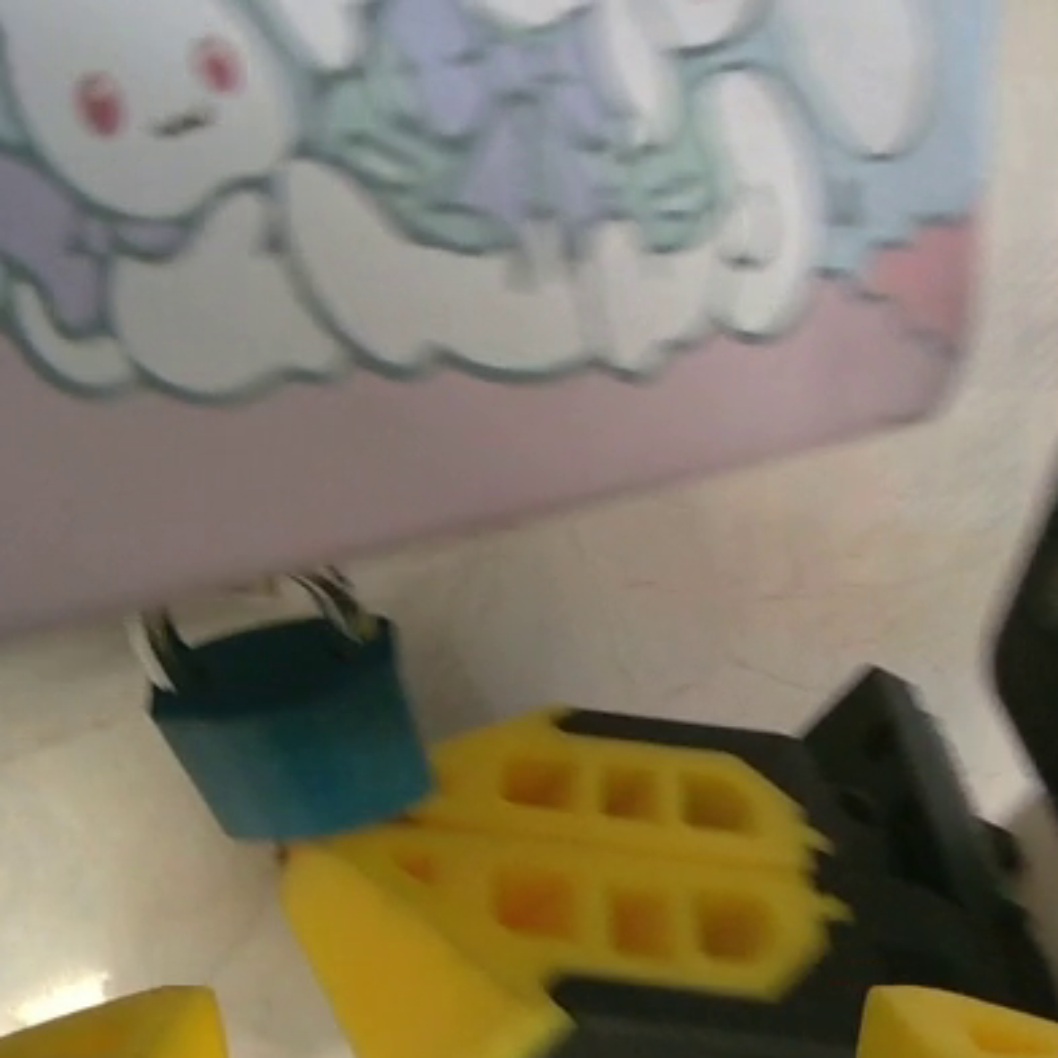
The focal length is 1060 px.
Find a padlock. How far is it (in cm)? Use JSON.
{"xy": [294, 728], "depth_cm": 10.2}
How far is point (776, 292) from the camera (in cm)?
9.0
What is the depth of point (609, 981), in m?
0.116
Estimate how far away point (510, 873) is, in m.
0.126
